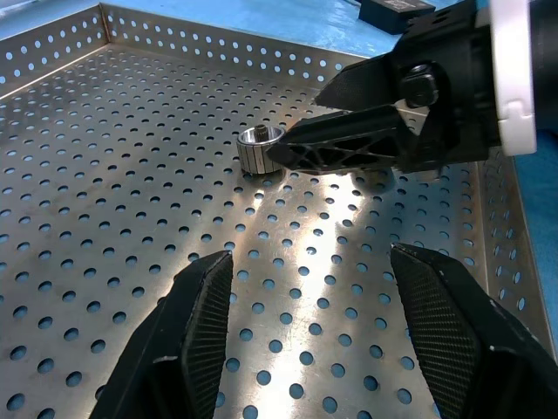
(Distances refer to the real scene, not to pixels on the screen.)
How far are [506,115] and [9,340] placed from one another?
21.9cm

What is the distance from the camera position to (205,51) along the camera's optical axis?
0.33 meters

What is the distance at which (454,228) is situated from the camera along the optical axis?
209mm

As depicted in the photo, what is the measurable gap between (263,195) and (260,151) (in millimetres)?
28

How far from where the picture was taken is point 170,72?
12.64 inches

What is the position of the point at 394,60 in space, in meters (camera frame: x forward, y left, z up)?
(0.139, -0.047, 0.063)

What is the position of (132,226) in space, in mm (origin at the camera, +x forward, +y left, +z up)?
(195, 85, -7)

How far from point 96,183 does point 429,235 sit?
21.2cm

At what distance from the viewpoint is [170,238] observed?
0.622 ft

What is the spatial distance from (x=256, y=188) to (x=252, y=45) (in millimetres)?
173

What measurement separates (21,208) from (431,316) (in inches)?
8.73

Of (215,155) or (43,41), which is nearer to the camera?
(215,155)

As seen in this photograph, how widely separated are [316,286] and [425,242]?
0.07m

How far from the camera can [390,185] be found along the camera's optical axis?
0.758ft

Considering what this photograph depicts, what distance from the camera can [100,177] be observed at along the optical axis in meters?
0.22

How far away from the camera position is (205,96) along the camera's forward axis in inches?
11.71

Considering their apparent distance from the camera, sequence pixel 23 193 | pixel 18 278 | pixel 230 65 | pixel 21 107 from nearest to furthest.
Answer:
1. pixel 18 278
2. pixel 23 193
3. pixel 21 107
4. pixel 230 65

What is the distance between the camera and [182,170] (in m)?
0.23

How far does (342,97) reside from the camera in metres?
0.20

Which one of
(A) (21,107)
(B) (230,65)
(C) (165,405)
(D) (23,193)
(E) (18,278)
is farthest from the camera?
(B) (230,65)

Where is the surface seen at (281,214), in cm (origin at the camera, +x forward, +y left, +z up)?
(20.2, 0.0, 0.0)

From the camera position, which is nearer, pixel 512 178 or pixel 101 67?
pixel 512 178

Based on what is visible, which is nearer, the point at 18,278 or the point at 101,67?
the point at 18,278
